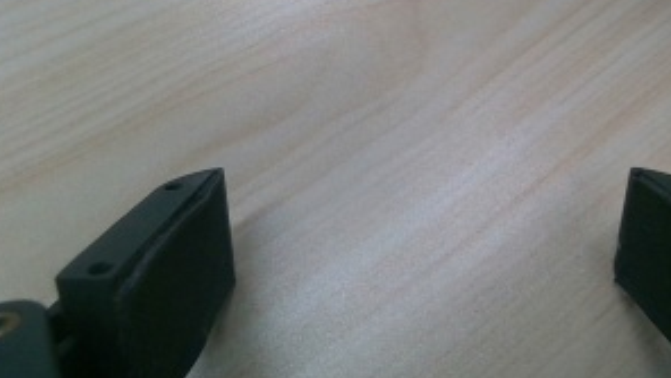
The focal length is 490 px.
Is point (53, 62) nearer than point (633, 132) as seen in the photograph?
No

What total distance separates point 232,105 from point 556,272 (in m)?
0.09

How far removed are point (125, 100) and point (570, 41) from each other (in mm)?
122

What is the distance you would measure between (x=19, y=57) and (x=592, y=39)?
160 millimetres

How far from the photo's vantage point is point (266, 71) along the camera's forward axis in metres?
0.13

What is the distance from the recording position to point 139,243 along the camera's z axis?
0.224 ft

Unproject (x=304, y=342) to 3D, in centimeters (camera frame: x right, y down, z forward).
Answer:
(-0.6, 3.1, 10.2)

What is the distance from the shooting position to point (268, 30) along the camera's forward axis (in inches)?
5.50

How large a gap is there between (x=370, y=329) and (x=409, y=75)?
67mm

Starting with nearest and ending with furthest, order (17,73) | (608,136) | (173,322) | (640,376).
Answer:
(173,322) → (640,376) → (608,136) → (17,73)

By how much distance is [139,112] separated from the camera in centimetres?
13.0

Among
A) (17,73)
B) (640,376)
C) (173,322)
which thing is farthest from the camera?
(17,73)

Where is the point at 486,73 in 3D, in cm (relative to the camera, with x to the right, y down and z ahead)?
(4.1, -3.1, 12.8)

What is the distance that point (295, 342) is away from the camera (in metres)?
0.10

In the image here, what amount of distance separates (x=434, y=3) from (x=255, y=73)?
0.185ft

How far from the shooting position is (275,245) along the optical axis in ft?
0.37

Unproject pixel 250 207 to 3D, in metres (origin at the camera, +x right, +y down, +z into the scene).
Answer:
(-0.019, 0.004, 0.116)

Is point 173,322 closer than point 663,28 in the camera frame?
Yes

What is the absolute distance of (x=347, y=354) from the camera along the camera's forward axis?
0.10 meters

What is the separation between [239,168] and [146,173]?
2.2cm

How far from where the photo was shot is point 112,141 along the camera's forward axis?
5.00 inches

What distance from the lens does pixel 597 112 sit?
0.397 ft

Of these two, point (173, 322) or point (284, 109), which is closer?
point (173, 322)
